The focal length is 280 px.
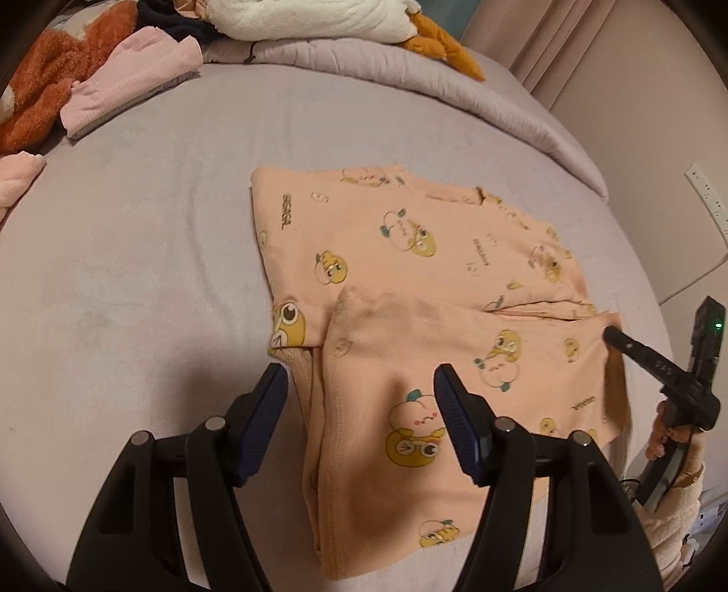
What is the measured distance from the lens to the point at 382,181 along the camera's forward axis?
25.3 cm

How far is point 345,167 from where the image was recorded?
25.4 cm

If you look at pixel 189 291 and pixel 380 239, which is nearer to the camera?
pixel 189 291

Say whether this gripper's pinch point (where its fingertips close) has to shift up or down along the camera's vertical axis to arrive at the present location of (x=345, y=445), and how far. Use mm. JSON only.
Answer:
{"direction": "down", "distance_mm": 41}

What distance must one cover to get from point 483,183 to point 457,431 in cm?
34.6

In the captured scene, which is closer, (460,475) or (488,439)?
(488,439)

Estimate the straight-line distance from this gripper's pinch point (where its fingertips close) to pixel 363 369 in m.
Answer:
0.03

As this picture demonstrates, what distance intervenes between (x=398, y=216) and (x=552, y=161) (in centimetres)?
66.9

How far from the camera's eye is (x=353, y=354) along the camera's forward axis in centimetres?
15.9

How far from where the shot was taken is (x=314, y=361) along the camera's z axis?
0.15 m

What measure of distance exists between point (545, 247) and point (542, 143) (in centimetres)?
50.1

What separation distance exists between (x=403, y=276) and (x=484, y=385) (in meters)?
0.10

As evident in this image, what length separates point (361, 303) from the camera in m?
0.16

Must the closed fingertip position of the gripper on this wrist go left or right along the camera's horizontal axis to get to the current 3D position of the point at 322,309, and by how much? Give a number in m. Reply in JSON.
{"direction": "left", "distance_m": 0.025}

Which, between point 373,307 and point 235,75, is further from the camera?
point 235,75

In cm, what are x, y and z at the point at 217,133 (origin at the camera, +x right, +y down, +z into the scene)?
(-16.0, -17.8, 23.2)

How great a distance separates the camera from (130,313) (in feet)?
0.42

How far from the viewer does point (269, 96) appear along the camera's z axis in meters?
0.30

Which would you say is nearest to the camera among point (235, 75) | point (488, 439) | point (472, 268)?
point (488, 439)

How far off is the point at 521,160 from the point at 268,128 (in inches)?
19.14

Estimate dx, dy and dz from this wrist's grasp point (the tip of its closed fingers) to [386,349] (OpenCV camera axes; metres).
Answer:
(0.013, -0.004, 0.038)

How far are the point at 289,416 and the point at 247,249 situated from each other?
113 millimetres

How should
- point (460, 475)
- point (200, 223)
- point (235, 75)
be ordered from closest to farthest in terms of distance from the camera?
point (460, 475) → point (200, 223) → point (235, 75)

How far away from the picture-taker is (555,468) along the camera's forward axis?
59mm

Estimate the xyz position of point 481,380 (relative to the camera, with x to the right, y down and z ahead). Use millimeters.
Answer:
(82, 58, 179)

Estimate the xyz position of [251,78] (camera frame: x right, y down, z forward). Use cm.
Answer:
(-19.0, -36.7, 32.6)

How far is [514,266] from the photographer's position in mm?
256
